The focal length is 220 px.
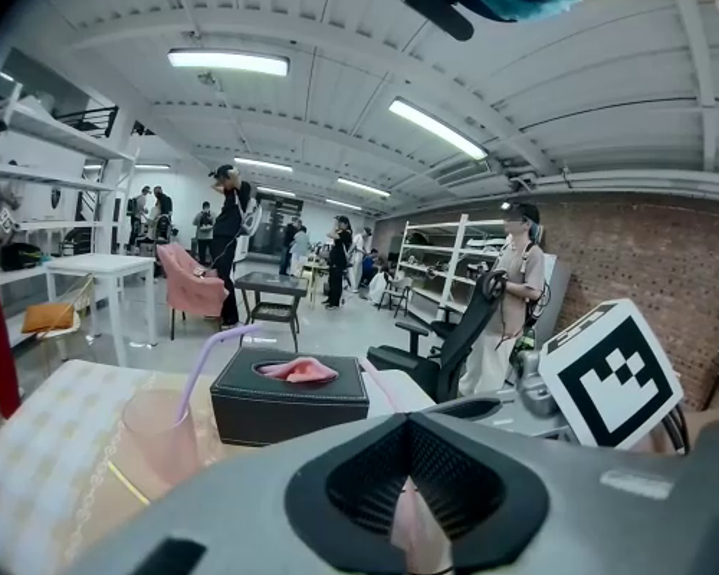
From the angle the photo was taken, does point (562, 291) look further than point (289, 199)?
No

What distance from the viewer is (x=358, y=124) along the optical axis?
116.25 inches

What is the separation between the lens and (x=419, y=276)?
178.17 inches

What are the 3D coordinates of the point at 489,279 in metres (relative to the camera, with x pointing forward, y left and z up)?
(0.987, -0.657, 0.052)

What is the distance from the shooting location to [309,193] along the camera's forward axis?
550.0 centimetres

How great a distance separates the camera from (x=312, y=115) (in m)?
2.933

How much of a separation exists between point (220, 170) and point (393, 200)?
4183 mm

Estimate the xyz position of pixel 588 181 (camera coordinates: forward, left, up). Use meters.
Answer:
(1.538, -2.487, 1.319)

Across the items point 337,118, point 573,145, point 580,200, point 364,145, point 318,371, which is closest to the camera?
point 318,371

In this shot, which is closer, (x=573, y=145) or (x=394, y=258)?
(x=573, y=145)

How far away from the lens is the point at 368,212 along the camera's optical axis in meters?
5.647

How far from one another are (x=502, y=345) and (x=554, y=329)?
5.197 ft

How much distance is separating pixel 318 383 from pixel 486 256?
3097 millimetres

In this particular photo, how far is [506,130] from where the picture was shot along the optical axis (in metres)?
1.811

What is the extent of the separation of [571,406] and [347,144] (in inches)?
162.23

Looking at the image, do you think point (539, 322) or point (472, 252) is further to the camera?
point (472, 252)

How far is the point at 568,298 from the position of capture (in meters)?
1.897

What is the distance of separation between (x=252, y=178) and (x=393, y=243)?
13.148 feet

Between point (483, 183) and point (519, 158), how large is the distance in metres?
0.772

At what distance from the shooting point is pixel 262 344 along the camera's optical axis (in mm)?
2138

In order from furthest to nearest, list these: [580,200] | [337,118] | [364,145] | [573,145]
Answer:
[364,145] > [337,118] > [580,200] > [573,145]

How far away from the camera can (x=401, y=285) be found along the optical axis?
449.3 cm

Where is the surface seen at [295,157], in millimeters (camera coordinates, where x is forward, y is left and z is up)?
(4735, 1532, 2973)
